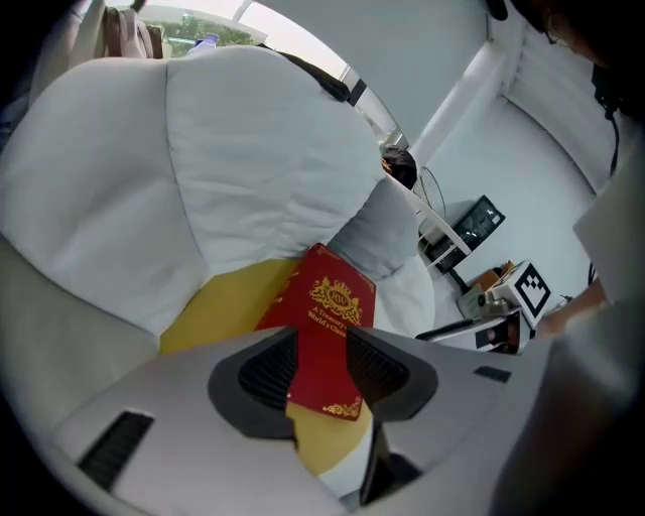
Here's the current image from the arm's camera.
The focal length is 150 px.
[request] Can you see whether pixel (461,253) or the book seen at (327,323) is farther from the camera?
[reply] pixel (461,253)
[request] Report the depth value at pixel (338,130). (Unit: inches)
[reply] 9.4 inches
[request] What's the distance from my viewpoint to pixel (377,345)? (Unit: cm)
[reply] 6.6 centimetres
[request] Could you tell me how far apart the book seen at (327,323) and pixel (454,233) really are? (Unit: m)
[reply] 0.540 metres
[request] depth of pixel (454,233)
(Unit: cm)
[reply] 43.7 centimetres
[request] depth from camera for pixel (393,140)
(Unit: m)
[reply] 1.130 metres
